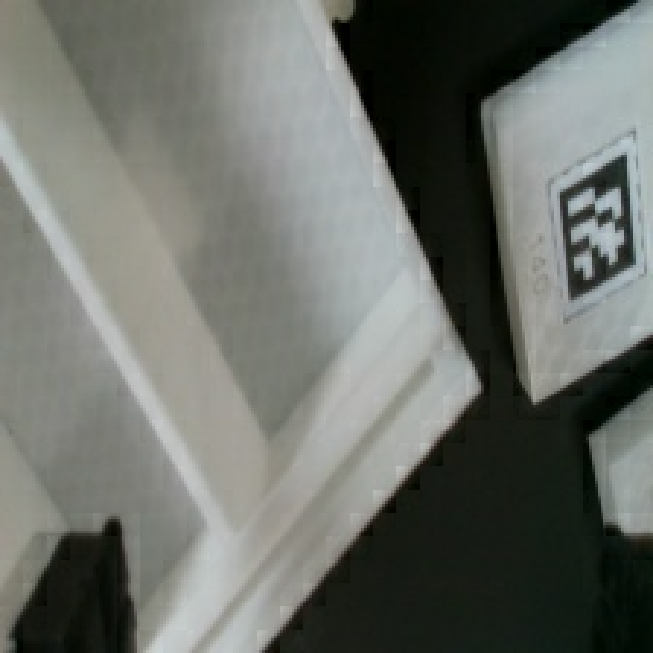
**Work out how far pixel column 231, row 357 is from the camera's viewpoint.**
Roughly 15.3 cm

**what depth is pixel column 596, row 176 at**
Roughly 13.6 cm

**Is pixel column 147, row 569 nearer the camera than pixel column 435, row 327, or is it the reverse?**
Pixel column 435, row 327

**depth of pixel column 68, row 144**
Roughly 11.9 cm

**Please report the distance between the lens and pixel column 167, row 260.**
Roughly 14.4 cm

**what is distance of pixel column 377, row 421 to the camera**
Roughly 9.7 cm

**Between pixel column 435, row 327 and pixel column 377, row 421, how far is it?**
Roughly 1.7 cm

